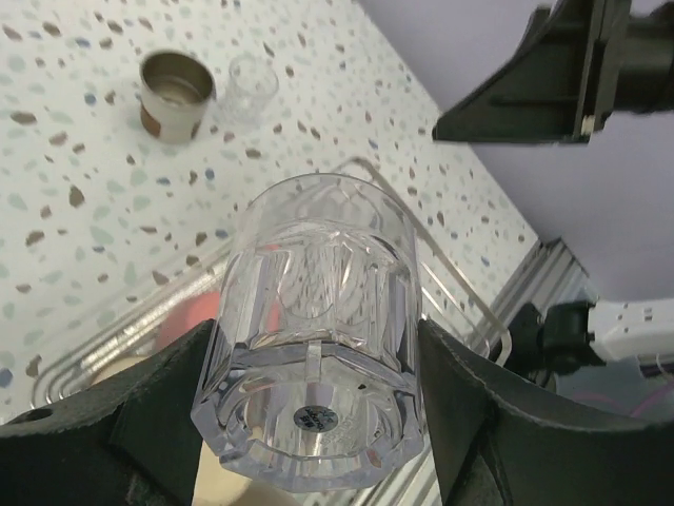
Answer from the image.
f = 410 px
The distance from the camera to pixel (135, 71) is 51.6 cm.
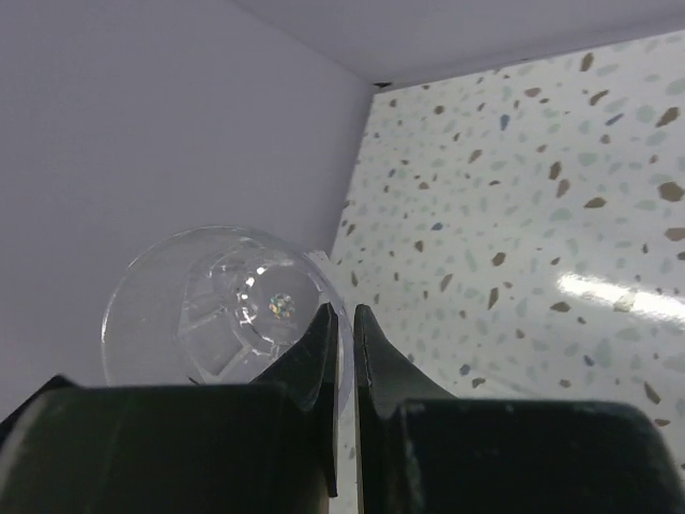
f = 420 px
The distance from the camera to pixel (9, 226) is 53.4 cm.
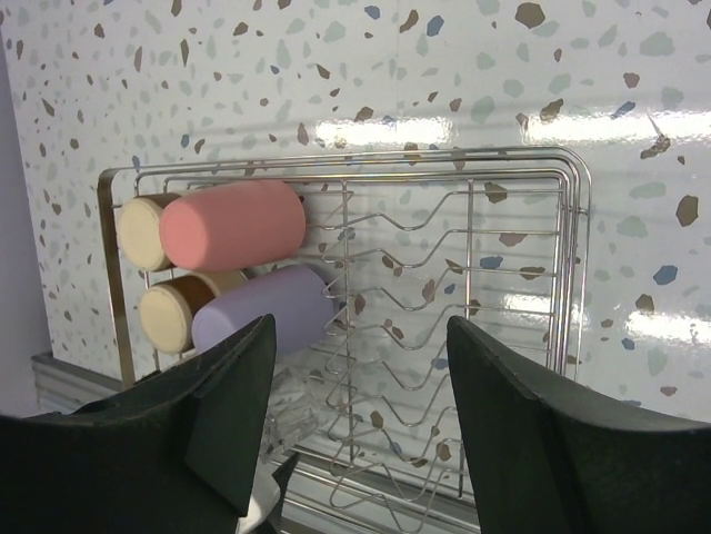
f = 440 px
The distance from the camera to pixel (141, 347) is 59.0 cm.
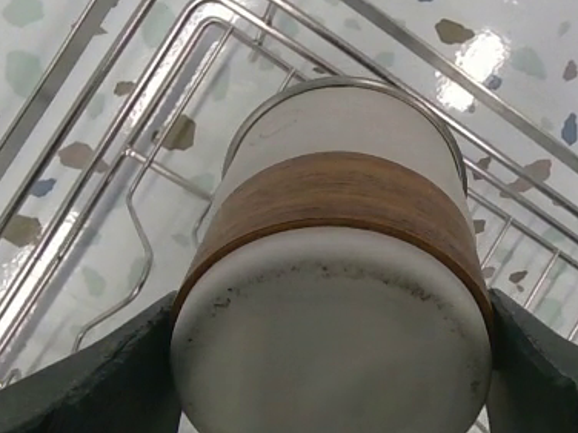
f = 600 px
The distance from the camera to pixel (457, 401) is 11.6 cm.
